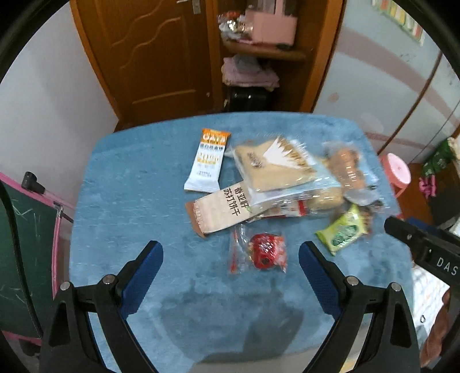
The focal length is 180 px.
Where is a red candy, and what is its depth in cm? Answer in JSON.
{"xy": [265, 252], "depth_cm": 20.3}
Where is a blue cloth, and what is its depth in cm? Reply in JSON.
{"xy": [120, 200], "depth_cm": 26.2}
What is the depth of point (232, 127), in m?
0.33
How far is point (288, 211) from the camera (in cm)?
23.0
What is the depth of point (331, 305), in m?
0.06
